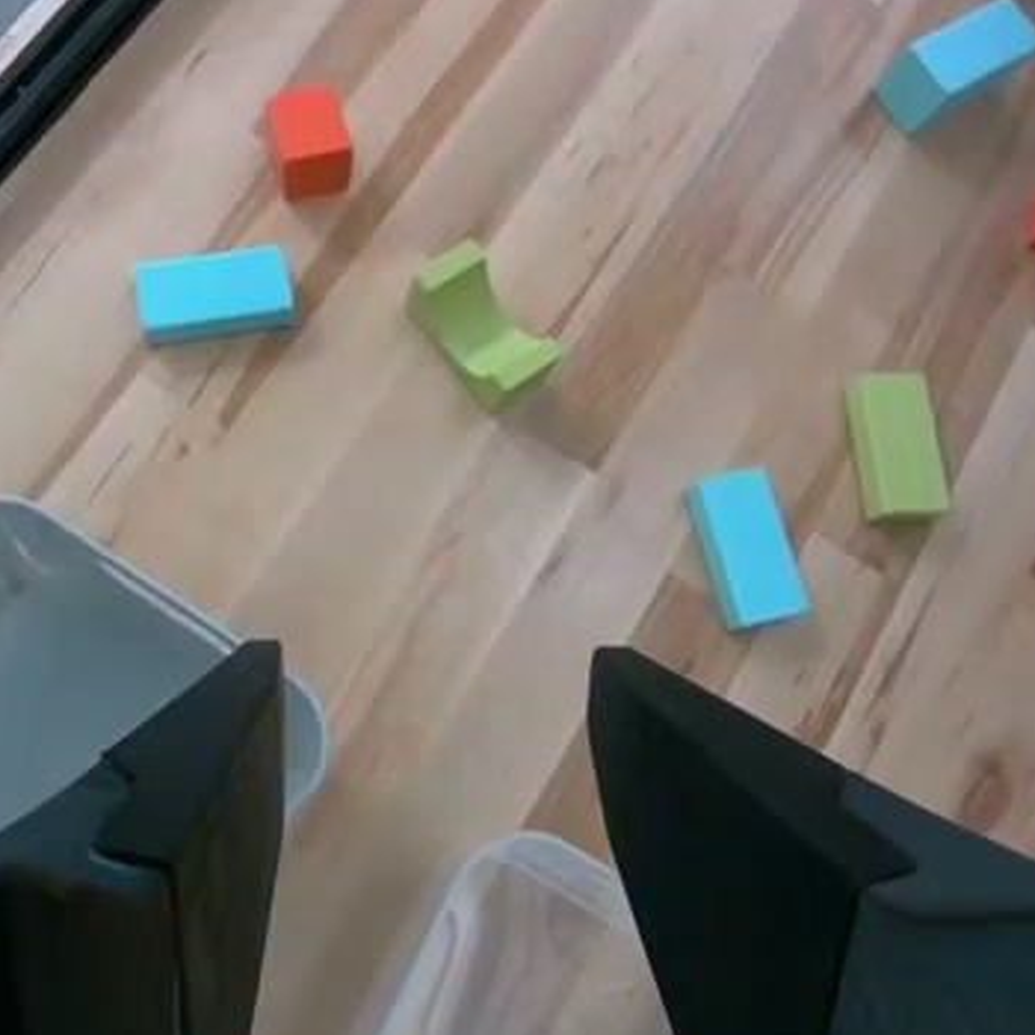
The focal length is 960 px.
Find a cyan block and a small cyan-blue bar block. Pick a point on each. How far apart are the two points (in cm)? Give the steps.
Cyan block: at (959, 57), depth ≈ 42.4 cm
Small cyan-blue bar block: at (205, 294), depth ≈ 38.2 cm
Gap in the image plane ≈ 35.0 cm
Depth gap = 42.4 - 38.2 = 4.2 cm
Distance = √(gap in the image plane² + depth gap²) = √(35.0² + 4.2²) = 35.3 cm
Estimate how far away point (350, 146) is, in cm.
38.7
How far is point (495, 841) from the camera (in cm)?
35.9
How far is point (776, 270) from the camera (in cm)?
42.5
